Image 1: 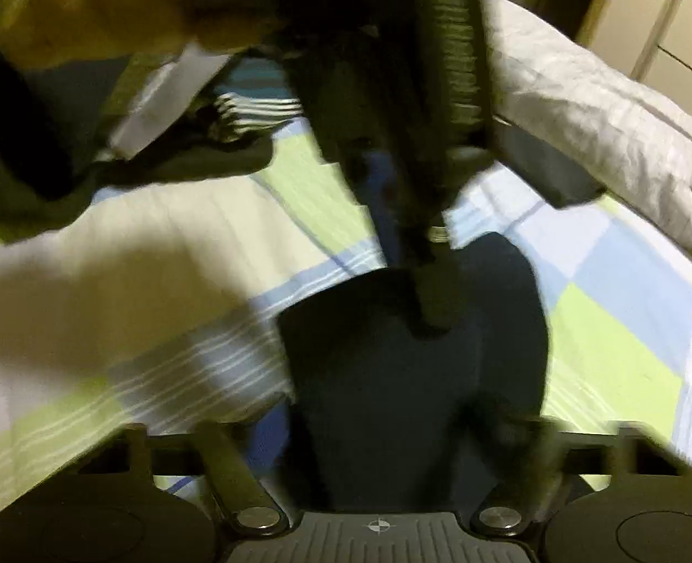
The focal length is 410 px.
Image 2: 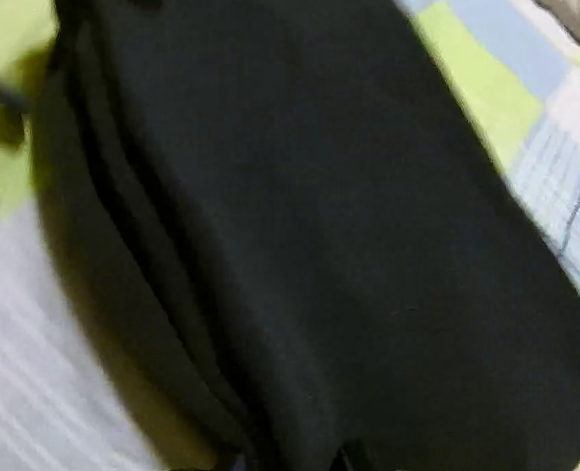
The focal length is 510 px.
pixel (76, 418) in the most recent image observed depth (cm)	12
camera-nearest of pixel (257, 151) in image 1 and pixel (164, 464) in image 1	pixel (164, 464) in image 1
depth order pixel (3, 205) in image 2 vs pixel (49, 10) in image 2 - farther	pixel (49, 10) in image 2
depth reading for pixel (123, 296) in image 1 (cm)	19
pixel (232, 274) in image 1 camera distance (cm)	21
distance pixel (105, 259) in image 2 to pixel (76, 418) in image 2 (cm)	4
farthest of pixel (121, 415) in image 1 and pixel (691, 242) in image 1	pixel (691, 242) in image 1
